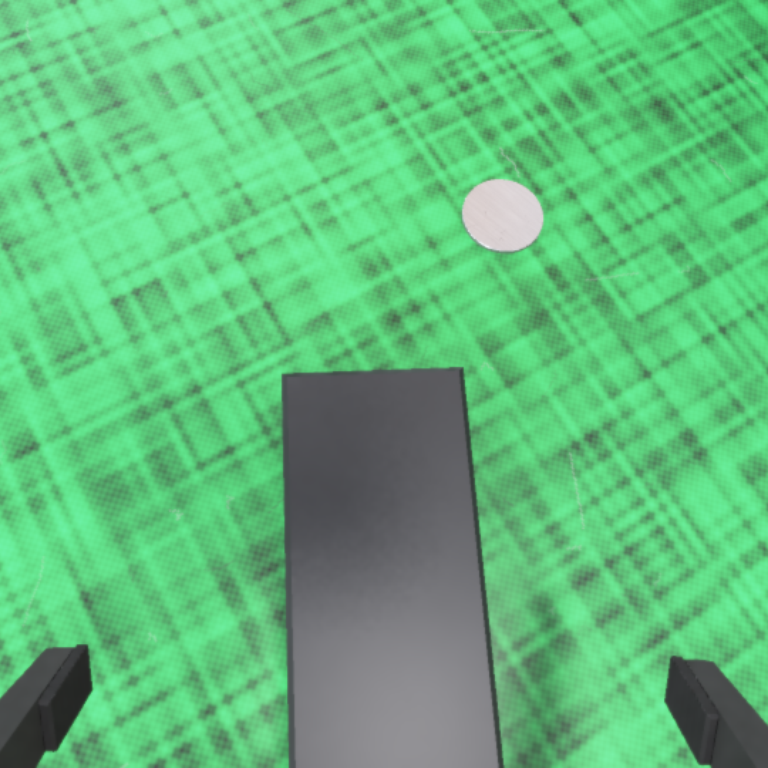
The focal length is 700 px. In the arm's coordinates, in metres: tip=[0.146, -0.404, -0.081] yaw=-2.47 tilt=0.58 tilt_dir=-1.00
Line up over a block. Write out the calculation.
Block: pixel (384, 573)
Where the gripper would land: (372, 664)
Gap right in the image ≈ 0.002 m
Gap up in the image ≈ 0.017 m
Image right, in the arm's axes = (cos(yaw), sin(yaw)) = (cos(-2.47), sin(-2.47)) = (-0.783, -0.622)
Image up, in the arm's axes = (-sin(yaw), cos(yaw)) = (0.622, -0.783)
Move = gap right × image right + gap up × image up = 0.002 × (-0.783, -0.622) + 0.017 × (0.622, -0.783) = (0.009, -0.015) m
Target = tip + move = (0.146, -0.404) + (0.009, -0.015) = (0.155, -0.419) m
Distance to move = √(0.009² + (-0.015)²) = 0.017 m
Lined up already (within 0.02 m)? 0.017 < 0.02, so yes
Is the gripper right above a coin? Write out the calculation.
Coin: pixel (502, 216)
Where the gripper would land: (372, 664)
Gap right in the image ≈ 0.041 m
Gap up in the image ≈ 0.129 m
Image right, in the arm's axes = (cos(yaw), sin(yaw)) = (cos(-2.47), sin(-2.47)) = (-0.783, -0.622)
Image up, in the arm's axes = (-sin(yaw), cos(yaw)) = (0.622, -0.783)
Move = gap right × image right + gap up × image up = 0.041 × (-0.783, -0.622) + 0.129 × (0.622, -0.783) = (0.048, -0.127) m
Target = tip + move = (0.146, -0.404) + (0.048, -0.127) = (0.194, -0.531) m
Distance to move = √(0.048² + (-0.127)²) = 0.136 m
Lined up (within 0.02 m)? 0.136 ≥ 0.02, so no
